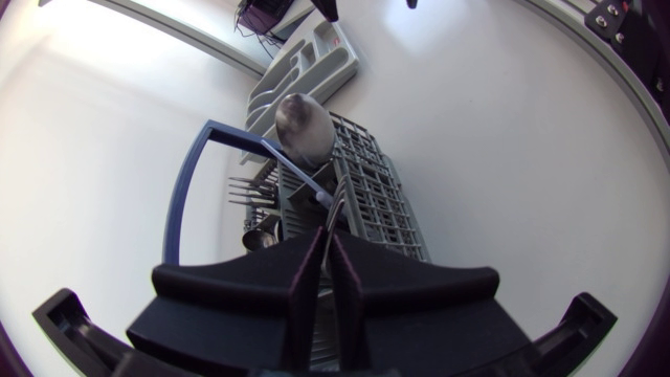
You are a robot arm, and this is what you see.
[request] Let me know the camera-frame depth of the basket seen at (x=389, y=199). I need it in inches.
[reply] 7.8 inches
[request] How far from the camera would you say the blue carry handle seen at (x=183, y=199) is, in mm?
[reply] 141 millimetres
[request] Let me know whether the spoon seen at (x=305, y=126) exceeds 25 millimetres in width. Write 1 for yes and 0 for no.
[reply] 1
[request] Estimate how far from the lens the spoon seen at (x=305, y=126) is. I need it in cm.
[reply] 14.0 centimetres
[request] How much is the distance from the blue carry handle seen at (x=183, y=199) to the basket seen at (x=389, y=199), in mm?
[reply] 163 millimetres
